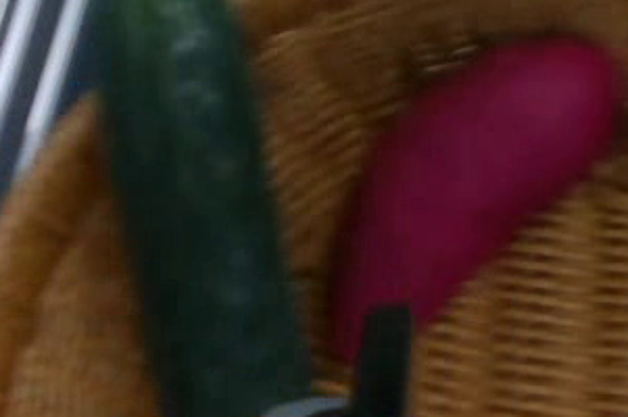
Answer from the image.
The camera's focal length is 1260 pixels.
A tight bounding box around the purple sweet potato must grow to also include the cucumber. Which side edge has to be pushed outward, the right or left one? Left.
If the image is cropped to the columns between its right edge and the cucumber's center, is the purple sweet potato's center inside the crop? Yes.
